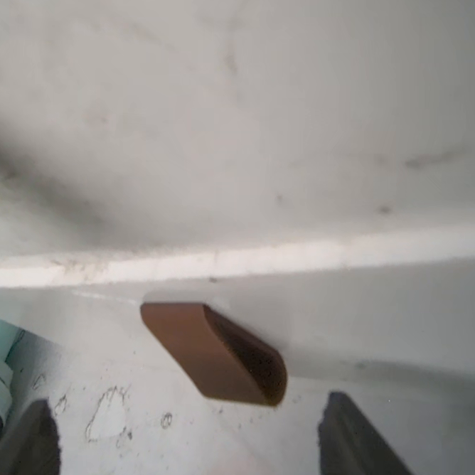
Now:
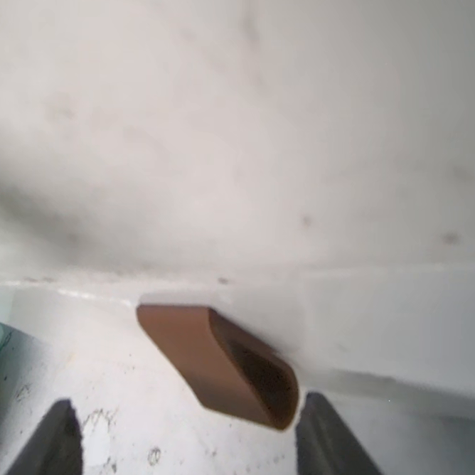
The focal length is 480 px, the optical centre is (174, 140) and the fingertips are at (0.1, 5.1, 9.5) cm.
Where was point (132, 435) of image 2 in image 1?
[145, 406]
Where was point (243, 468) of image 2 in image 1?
[247, 420]
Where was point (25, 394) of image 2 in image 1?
[41, 381]
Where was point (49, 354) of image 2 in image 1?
[62, 345]
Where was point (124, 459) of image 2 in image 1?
[138, 427]
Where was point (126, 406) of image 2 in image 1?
[138, 382]
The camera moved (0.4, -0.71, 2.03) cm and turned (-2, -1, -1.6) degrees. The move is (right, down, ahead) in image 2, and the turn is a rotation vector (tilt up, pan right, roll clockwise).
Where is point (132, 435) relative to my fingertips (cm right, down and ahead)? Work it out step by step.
Match in image 1: (145, 406)
Lens distortion: small
Corrected for the turn = (145, 406) rotated by (2, 1, 1.6) degrees = (147, 383)
Shift in y = 383 - 435 = -52 px
Pixels from centre = 383 - 140 = 243 px
Depth = (focal length * move down - pixels from centre * move ahead) / shift = (480 * (-0.71) - 243 * 2.03) / (-52) = (-340.8 - 493.29) / (-52) = -834.09 / (-52) = 16.0 cm
Right of the camera ~ -1.4 cm
Down from the camera ~ 9.2 cm
Offset = (right, down, depth) - fingertips = (-1.4, 9.2, 16.0) - (0.1, 5.1, 9.5) = (-1.5, 4.1, 6.5) cm
Would the fingertips close on that exact spot? no
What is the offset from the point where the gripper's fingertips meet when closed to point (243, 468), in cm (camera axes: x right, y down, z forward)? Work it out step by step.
Match in image 1: (247, 420)
Lens distortion: small
Corrected for the turn = (247, 420) rotated by (2, 1, 1.6) degrees = (247, 401)
Shift in y = 401 - 468 = -67 px
Pixels from centre = 401 - 140 = 261 px
Depth = (focal length * move down - pixels from centre * move ahead) / shift = (480 * (-0.71) - 261 * 2.03) / (-67) = (-340.8 - 529.83) / (-67) = -870.63 / (-67) = 13.0 cm
Right of the camera ~ 1.9 cm
Down from the camera ~ 8.3 cm
Offset = (right, down, depth) - fingertips = (1.9, 8.3, 13.0) - (0.1, 5.1, 9.5) = (1.8, 3.2, 3.5) cm
Would the fingertips close on that exact spot? no
